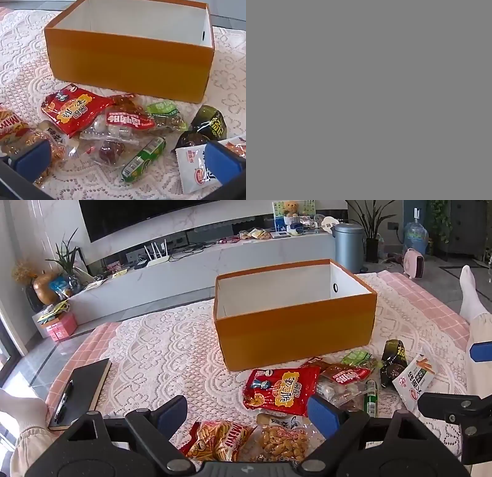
The dark green bag at pixel column 205, row 126 — depth? -> 33.7 cm
Please compute the straight-line distance between the point at column 125, row 134 and the white packet at pixel column 193, row 164. -> 9.9 cm
depth check: the point at column 125, row 134 beyond the open orange box at pixel column 129, row 65? Yes or no? -> no
